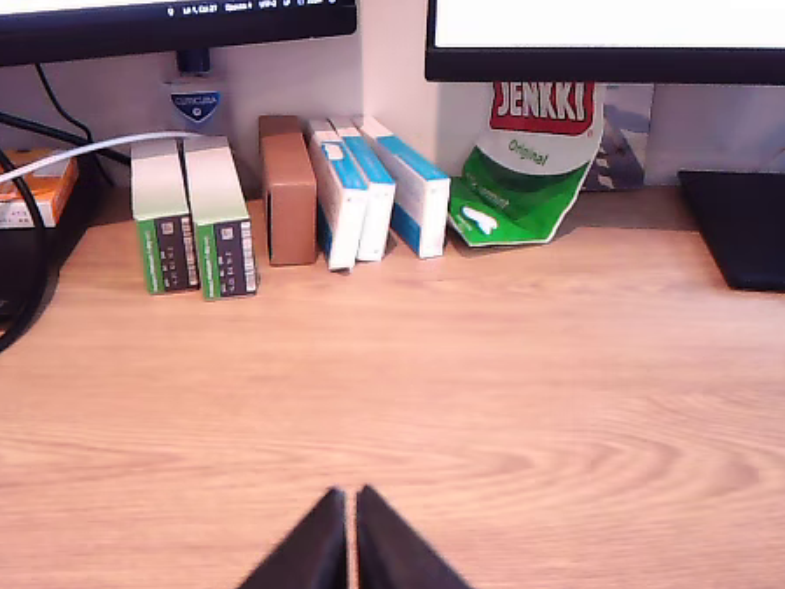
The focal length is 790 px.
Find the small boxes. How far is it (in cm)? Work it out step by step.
Location: (278, 207)
Opposite edges: (265, 192), (315, 188)
Apparent size = √((315 - 265)² + (192 - 188)²) = 50 px
Real size ≈ 3.1 cm
Depth = focal length · real size / apparent size = 790 · 3.1 / 50 = 49.0 cm
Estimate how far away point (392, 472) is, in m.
0.328
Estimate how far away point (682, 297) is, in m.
0.448
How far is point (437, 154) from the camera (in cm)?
59.2
